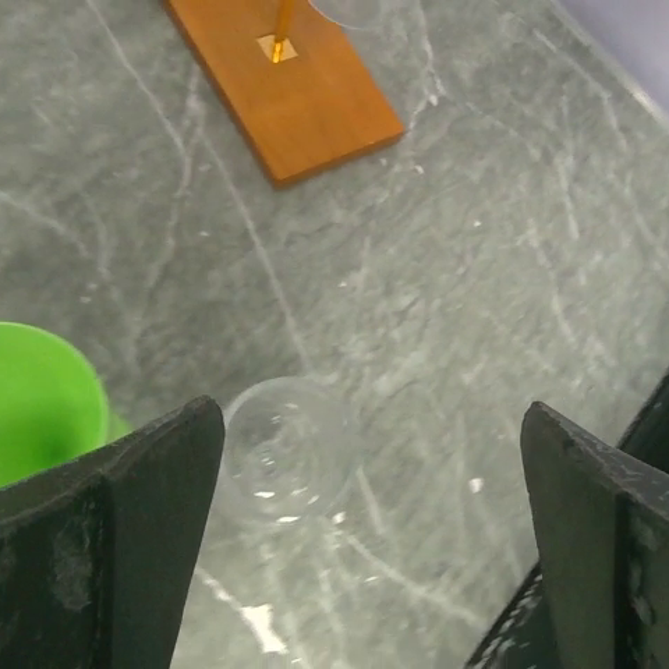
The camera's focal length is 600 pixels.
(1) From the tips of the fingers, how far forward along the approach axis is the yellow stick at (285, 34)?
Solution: about 15.7 in
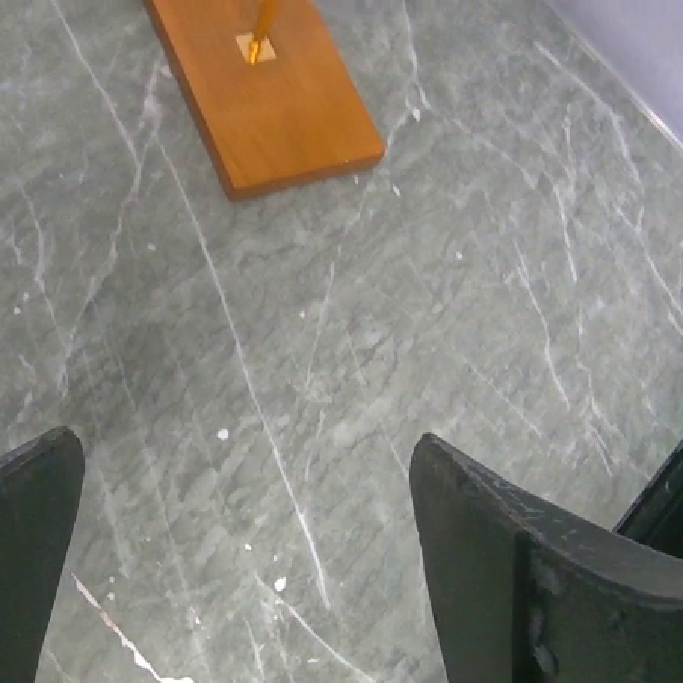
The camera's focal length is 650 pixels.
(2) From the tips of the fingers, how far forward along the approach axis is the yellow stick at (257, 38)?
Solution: about 15.4 in
